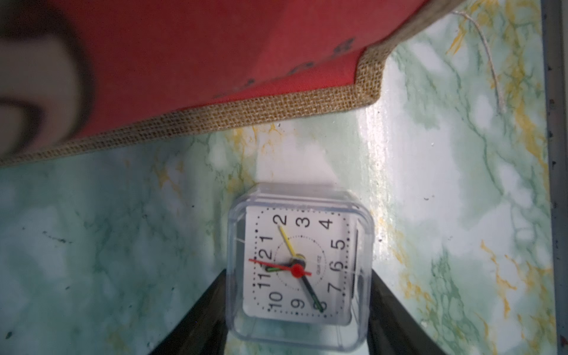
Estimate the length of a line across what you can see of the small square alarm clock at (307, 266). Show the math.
Physical size ≈ 6.0 cm
Edges: (227, 261), (371, 271)
Size in pixels = √((371 − 227)² + (271 − 261)²) = 144 px
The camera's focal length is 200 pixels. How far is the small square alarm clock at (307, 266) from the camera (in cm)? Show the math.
Distance from the camera = focal length × physical size ÷ size in pixels = 200 × 6.0 ÷ 144 = 8.3 cm
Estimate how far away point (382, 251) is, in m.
0.110
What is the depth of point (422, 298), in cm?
11.3
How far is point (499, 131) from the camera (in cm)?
11.2
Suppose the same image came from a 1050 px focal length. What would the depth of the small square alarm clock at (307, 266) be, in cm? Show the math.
Distance from the camera = focal length × physical size ÷ size in pixels = 1050 × 6.0 ÷ 144 = 43.8 cm
